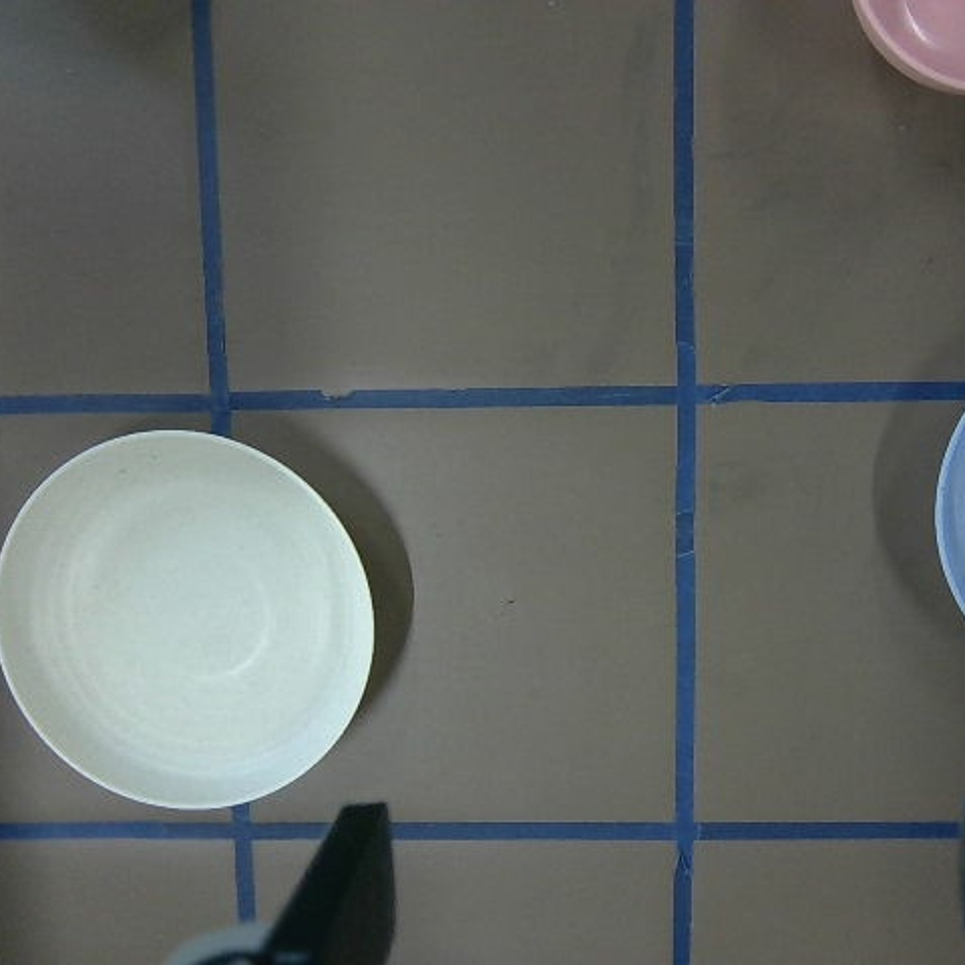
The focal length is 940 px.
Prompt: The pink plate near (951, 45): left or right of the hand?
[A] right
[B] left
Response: [A] right

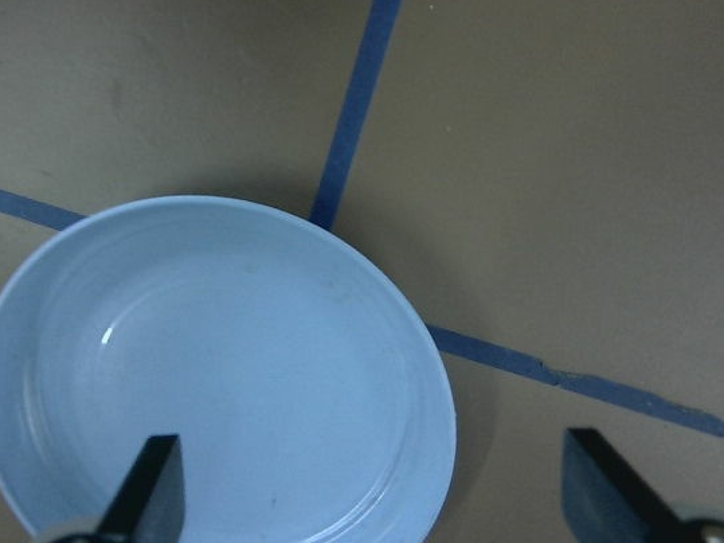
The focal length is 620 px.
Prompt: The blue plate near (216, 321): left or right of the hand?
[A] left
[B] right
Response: [A] left

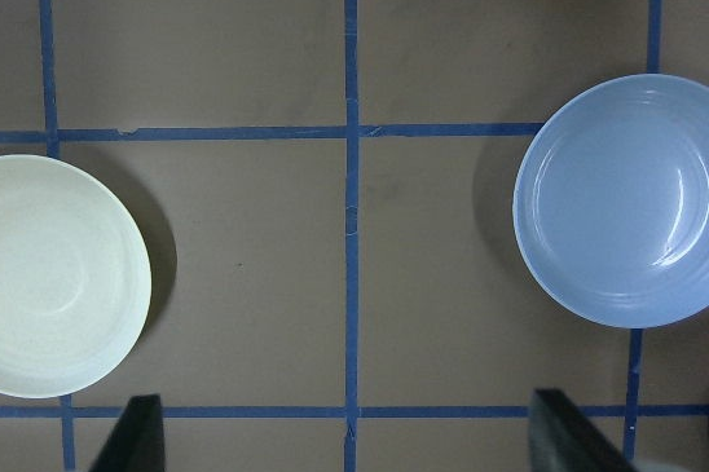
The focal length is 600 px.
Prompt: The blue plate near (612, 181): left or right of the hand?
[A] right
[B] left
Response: [A] right

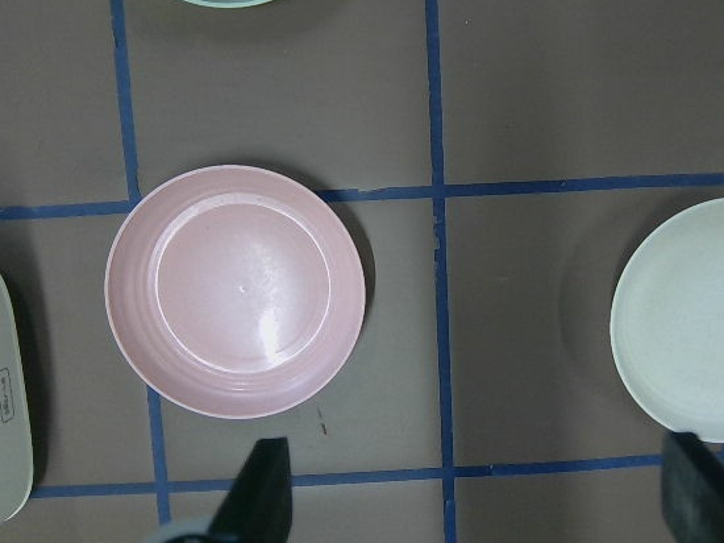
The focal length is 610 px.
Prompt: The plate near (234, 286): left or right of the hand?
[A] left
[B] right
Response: [A] left

